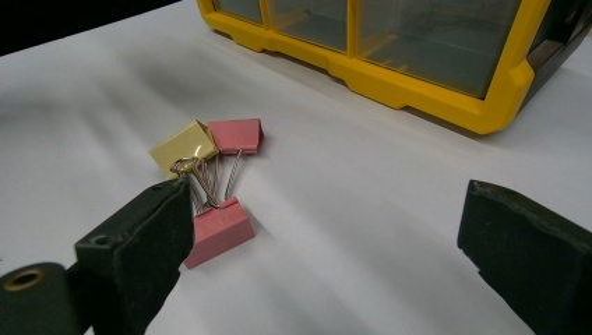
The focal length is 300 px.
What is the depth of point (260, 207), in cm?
19.6
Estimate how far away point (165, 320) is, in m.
0.153
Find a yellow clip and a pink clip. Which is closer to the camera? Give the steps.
Yellow clip: at (187, 144), depth ≈ 21.4 cm
Pink clip: at (222, 226), depth ≈ 16.8 cm
Depths: 16.8 < 21.4
Closer to the camera: pink clip
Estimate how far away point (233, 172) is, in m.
0.215
